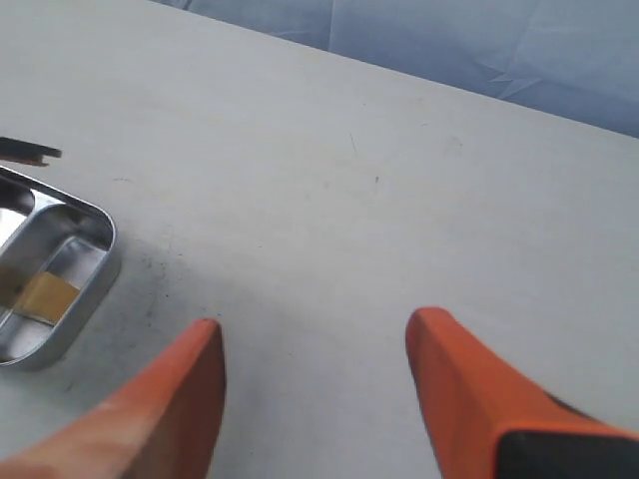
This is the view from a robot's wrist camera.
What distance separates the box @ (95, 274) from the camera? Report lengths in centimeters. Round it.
40
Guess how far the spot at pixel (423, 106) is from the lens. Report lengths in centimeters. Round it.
62
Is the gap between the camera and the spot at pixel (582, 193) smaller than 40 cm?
Nope.
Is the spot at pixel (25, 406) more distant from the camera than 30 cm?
Yep.
